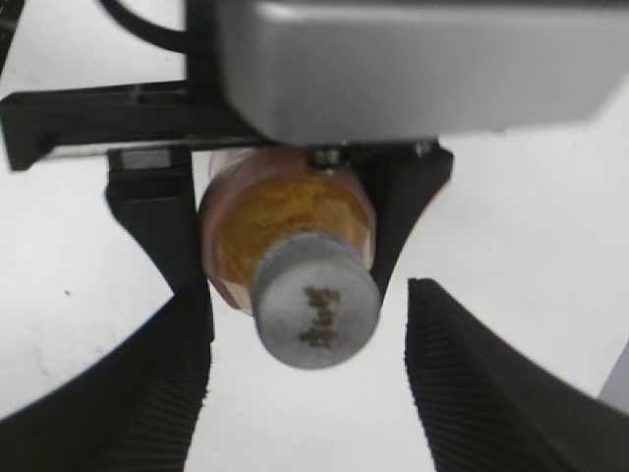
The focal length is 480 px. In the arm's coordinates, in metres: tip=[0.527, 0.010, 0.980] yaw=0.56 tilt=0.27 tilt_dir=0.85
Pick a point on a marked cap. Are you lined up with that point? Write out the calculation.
Marked cap: pixel (315, 312)
Spot straight below the gripper: (312, 318)
Error right in the image ≈ -0.001 m
Error up in the image ≈ 0.006 m
Image right, in the arm's axes = (cos(yaw), sin(yaw)) = (cos(0.56), sin(0.56)) = (0.847, 0.531)
Image up, in the arm's axes = (-sin(yaw), cos(yaw)) = (-0.531, 0.847)
Move = error right × image right + error up × image up = -0.001 × (0.847, 0.531) + 0.006 × (-0.531, 0.847) = (-0.004, 0.005) m
New position = tip + move = (0.527, 0.010) + (-0.004, 0.005) = (0.523, 0.015) m
Length of the move = √((-0.004)² + 0.005²) = 0.006 m
Lined up (within 0.02 m)? 0.006 < 0.02, so yes
